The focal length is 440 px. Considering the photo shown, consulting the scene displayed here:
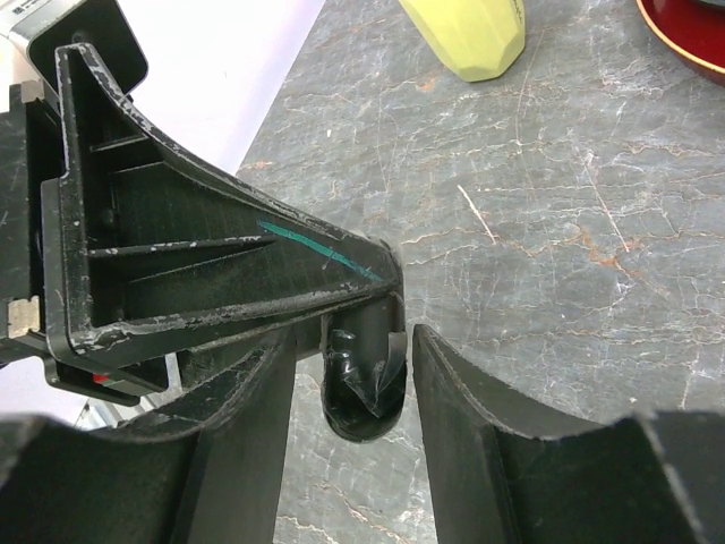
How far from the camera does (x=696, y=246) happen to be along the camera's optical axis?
0.850ft

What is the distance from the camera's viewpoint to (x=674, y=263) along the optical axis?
26.3 centimetres

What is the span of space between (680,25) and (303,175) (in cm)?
36.0

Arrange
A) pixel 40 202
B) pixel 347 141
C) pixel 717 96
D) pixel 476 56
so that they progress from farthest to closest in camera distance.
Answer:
pixel 347 141 > pixel 476 56 > pixel 717 96 > pixel 40 202

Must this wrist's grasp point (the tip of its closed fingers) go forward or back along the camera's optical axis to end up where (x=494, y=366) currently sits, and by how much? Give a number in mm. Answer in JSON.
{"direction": "forward", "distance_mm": 155}

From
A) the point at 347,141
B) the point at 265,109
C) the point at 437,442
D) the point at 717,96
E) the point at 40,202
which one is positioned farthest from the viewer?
the point at 265,109

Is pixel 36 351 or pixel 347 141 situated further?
pixel 347 141

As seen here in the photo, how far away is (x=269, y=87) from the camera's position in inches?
25.56

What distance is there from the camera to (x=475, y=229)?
13.85 inches

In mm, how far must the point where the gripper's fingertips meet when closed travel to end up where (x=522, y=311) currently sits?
195

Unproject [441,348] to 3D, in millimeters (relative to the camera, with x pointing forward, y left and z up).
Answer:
(117, -21, -20)

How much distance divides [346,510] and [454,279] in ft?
0.63

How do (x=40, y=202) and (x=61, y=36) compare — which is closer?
(x=40, y=202)

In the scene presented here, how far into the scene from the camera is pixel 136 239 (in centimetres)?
12.5

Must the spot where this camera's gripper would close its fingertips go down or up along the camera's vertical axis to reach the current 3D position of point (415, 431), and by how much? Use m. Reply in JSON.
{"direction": "down", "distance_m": 0.094}

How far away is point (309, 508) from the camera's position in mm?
349

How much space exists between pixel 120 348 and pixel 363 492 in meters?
0.27

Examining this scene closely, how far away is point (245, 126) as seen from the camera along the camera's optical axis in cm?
67.2

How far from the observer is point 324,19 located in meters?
0.61

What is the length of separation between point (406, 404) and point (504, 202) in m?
0.17

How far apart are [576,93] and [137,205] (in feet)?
1.11

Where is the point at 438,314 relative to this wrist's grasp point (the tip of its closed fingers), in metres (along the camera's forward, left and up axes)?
(0.195, -0.063, -0.012)

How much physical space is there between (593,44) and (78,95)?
370mm

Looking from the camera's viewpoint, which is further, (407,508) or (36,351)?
(407,508)

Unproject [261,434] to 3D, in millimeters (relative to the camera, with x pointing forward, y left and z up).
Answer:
(90, 20, -33)

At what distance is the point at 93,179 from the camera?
0.12 metres

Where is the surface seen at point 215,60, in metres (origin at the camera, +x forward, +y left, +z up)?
(0.622, 0.205, 0.300)
